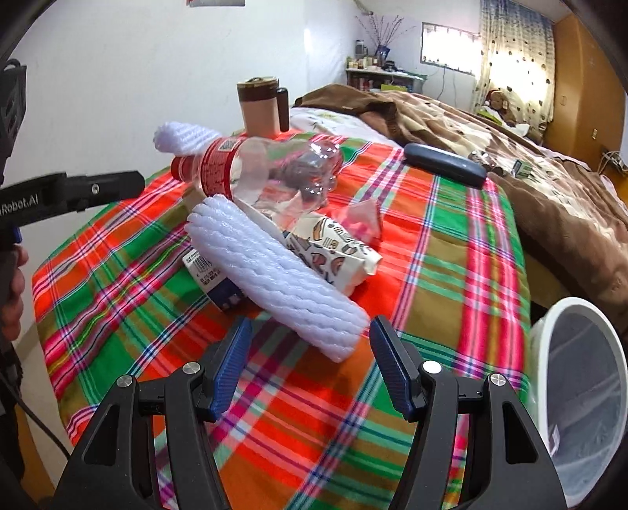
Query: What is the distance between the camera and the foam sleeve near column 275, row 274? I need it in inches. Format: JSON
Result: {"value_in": 4.6}
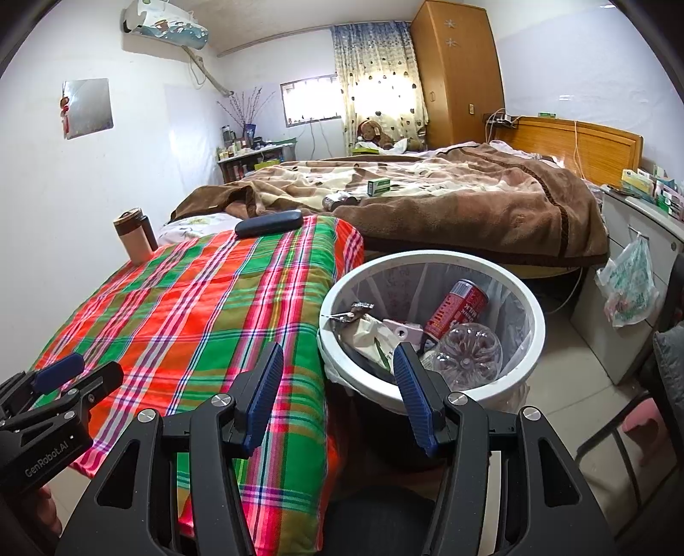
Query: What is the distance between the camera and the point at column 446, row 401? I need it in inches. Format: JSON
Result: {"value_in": 2.8}
